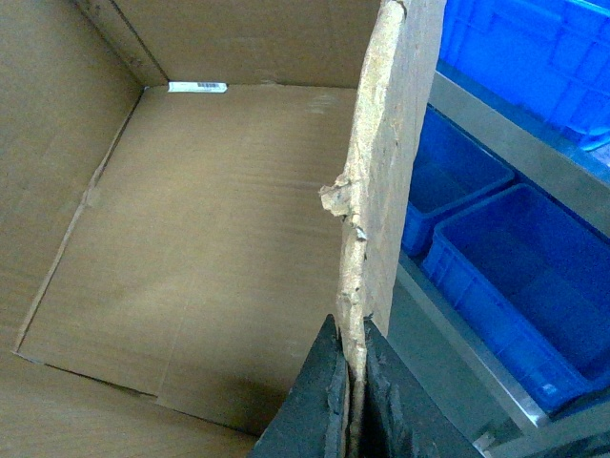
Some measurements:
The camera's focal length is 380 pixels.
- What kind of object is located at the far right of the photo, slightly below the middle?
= It is a blue plastic crate.
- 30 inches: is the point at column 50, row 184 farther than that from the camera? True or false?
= False.
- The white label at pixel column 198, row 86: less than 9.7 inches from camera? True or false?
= False.
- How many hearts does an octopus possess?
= An octopus possesses three hearts.
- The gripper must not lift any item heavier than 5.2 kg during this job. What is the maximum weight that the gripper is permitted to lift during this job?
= The gripper is permitted to lift a maximum of 5.2 kg.
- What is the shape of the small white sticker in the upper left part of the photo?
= The sticker is a thin, elongated rectangle.
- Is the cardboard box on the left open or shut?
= The cardboard box is open, with its interior exposed to view.
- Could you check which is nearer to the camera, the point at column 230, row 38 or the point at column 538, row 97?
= point at column 230, row 38
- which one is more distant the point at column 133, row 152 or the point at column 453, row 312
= point at column 453, row 312
